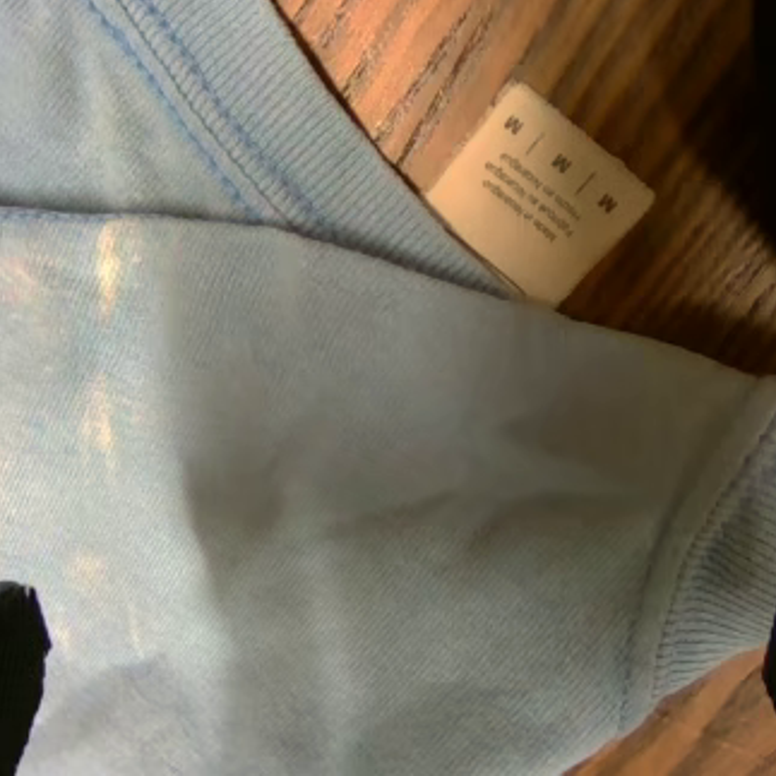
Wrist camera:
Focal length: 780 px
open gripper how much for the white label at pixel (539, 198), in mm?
It's about 26 millimeters across.
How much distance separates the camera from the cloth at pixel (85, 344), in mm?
Roughly 131 millimeters.
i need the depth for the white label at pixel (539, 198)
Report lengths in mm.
I'd estimate 113 millimeters.
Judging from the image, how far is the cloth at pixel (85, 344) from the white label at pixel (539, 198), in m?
About 0.078 meters, straight-line.
